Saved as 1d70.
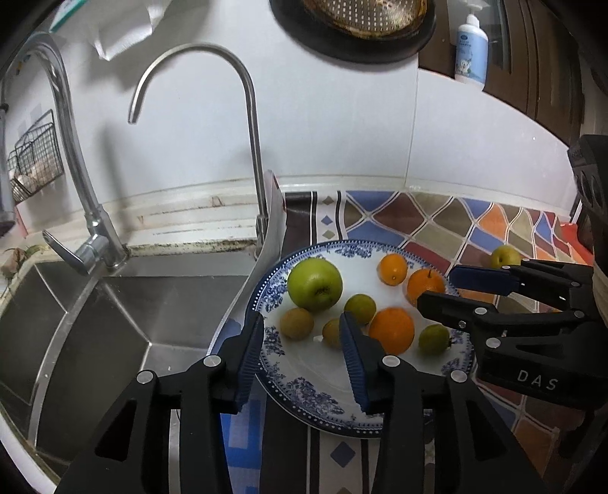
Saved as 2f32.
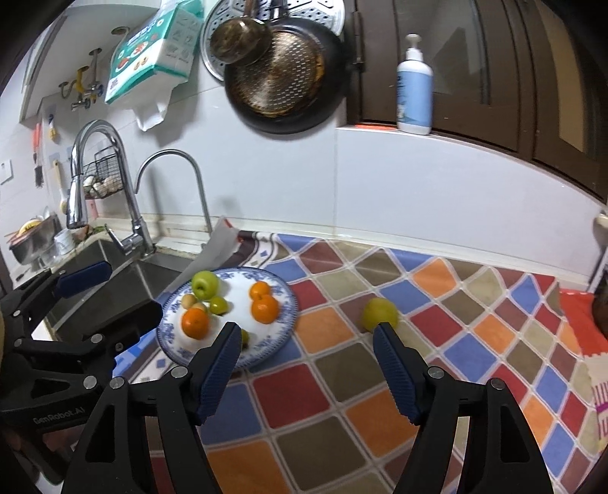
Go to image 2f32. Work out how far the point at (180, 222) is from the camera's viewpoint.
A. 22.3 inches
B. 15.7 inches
A
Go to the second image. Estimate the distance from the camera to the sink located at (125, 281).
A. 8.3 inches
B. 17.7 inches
B
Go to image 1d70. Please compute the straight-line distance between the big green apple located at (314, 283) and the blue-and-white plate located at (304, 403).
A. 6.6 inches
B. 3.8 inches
B
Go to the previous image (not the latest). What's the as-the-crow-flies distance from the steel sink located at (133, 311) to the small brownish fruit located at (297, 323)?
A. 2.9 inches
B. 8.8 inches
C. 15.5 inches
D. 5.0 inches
B
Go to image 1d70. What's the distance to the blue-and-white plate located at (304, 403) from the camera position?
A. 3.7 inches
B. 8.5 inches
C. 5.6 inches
C
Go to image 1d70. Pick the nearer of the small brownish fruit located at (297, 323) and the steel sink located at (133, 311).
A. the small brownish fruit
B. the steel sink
A
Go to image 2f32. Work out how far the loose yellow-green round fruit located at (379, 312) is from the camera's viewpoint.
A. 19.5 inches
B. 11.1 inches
B
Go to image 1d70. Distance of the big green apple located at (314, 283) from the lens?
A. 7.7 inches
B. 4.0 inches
A
